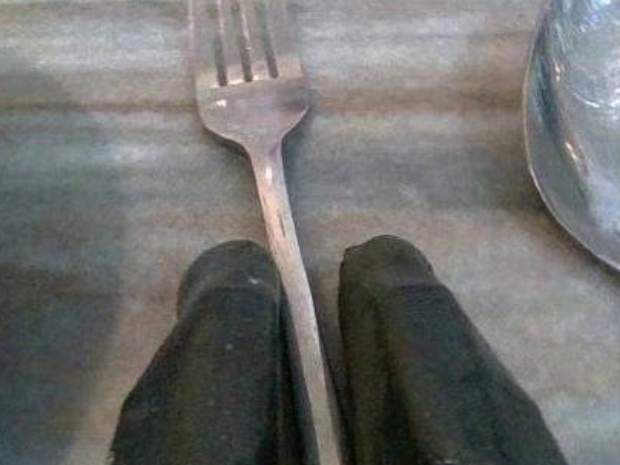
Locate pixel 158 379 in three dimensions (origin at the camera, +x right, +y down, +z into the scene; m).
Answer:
(-0.017, 0.016, 0.068)

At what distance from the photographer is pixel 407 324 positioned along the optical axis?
0.078 m

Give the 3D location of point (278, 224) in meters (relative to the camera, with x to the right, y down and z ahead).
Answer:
(-0.005, -0.001, 0.106)

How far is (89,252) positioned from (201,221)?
0.021m

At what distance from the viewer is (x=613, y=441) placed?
0.086m

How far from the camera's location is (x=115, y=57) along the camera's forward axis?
138mm

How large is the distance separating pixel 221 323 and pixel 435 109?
0.070m

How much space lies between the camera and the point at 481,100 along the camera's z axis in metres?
0.125

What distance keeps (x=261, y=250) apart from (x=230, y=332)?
34 mm

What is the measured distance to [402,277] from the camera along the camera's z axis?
9.3cm

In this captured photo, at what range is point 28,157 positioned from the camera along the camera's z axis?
12.1 cm

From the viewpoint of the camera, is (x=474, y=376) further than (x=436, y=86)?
No

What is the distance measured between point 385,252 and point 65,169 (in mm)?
65

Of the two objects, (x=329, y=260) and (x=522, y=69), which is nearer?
(x=329, y=260)

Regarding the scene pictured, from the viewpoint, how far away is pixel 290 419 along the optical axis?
8.9cm

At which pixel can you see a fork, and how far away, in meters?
[249, 92], 0.127 meters

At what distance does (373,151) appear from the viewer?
0.118 metres

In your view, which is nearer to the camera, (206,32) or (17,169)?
(17,169)
